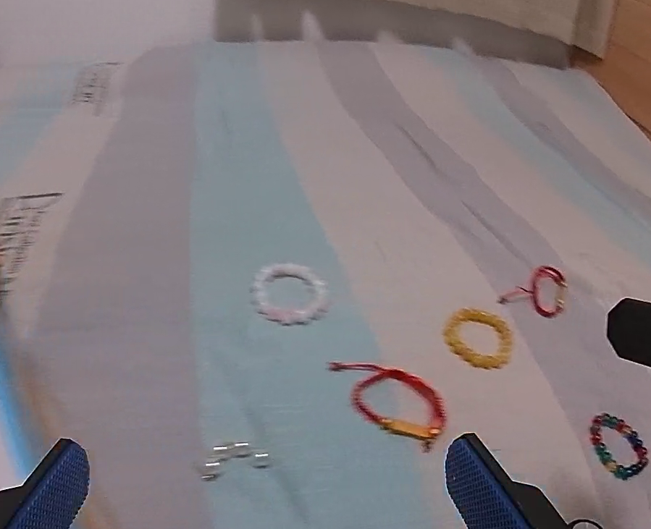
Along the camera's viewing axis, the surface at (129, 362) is 12.5 inches out.
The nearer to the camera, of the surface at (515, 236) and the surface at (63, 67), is the surface at (515, 236).
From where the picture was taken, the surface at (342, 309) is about 15.4 inches away.
